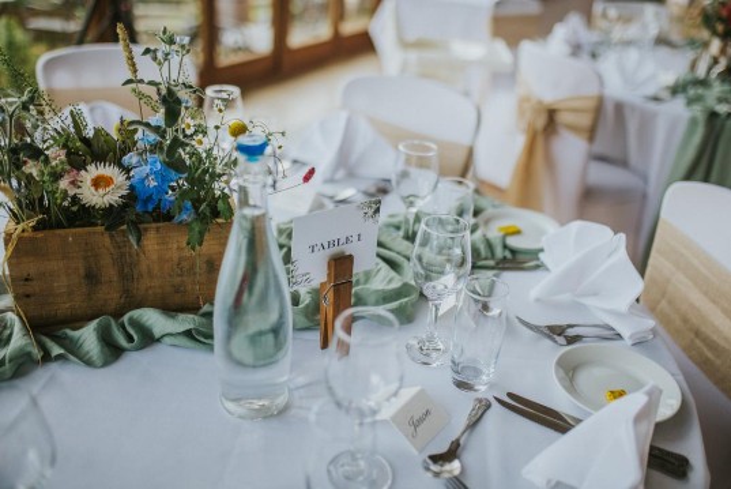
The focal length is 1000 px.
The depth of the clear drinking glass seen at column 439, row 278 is 1.20 m.
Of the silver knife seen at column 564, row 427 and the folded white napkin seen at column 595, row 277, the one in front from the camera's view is the silver knife.
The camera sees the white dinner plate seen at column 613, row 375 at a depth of 1.21 m.
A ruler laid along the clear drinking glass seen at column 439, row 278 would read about 0.18 m.
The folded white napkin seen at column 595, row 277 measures 0.14 m across.
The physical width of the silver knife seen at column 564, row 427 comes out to 0.02 m.
